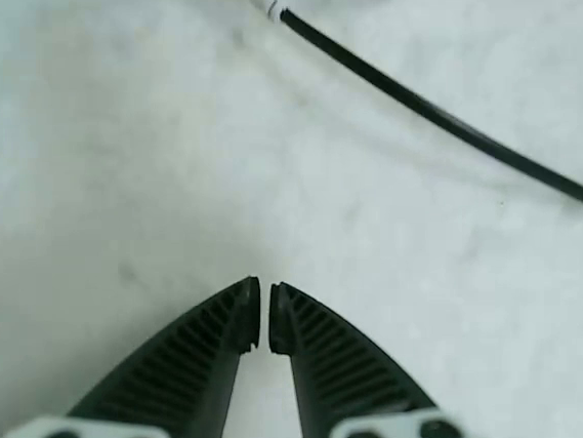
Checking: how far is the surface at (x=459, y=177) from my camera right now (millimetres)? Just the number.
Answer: 154
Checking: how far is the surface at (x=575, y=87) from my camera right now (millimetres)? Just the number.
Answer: 162
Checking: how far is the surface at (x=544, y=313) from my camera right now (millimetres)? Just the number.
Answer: 150
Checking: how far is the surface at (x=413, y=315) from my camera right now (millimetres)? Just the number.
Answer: 147
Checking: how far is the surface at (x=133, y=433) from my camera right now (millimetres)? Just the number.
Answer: 73
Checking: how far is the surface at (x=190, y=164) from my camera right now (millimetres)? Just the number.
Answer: 148
